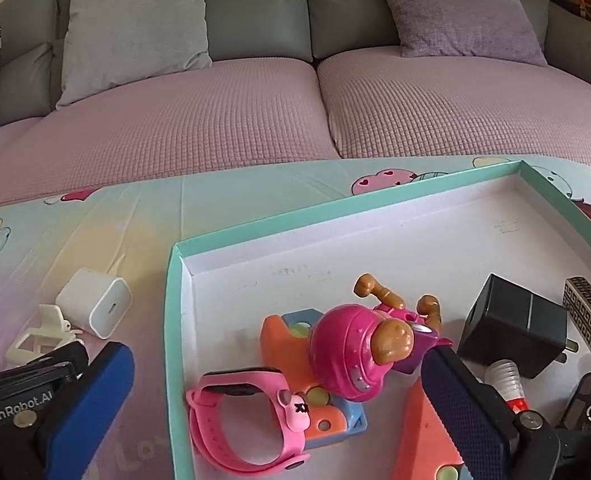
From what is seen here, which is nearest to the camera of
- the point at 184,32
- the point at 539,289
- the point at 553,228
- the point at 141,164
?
the point at 539,289

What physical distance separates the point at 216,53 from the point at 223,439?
81.4 centimetres

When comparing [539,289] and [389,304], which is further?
[539,289]

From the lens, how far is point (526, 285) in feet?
0.631

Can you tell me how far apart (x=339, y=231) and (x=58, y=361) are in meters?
0.193

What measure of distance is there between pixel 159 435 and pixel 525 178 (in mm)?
324

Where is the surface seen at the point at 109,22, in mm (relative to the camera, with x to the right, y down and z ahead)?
(-426, -514, 610)

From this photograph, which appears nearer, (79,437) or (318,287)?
(79,437)

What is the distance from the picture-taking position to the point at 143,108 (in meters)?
0.518

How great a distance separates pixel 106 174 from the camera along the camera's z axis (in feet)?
1.290

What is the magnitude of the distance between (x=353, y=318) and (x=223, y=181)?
0.749ft

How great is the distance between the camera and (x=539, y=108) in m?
0.413

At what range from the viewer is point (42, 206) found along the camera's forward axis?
1.086ft

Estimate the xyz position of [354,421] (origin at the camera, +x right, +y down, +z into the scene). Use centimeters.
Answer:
(2.7, 7.9, 13.6)

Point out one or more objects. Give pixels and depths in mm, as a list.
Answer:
- pink round-headed toy (353, 353): 122 mm
- pink watch (245, 426): 154 mm
- black plug adapter (517, 330): 133 mm
- shallow teal-rimmed box (172, 353): 163 mm

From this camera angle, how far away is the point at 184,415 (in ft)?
0.473

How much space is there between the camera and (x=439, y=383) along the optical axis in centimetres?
9.4

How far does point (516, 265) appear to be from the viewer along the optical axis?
0.205 meters
